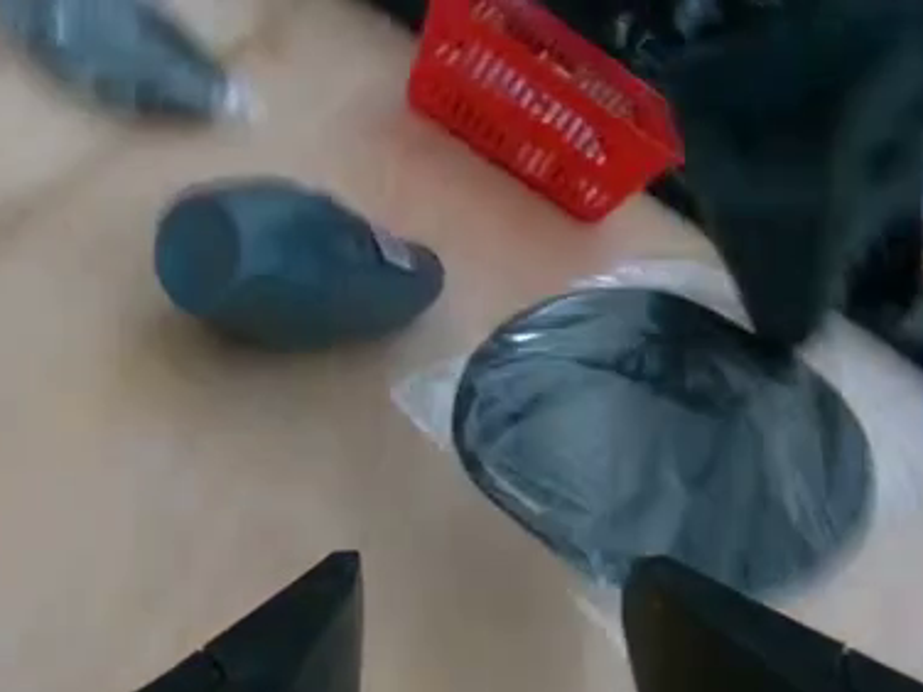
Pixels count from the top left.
Distance from the fingertips to the round packet @ (668, 442): 8 cm.
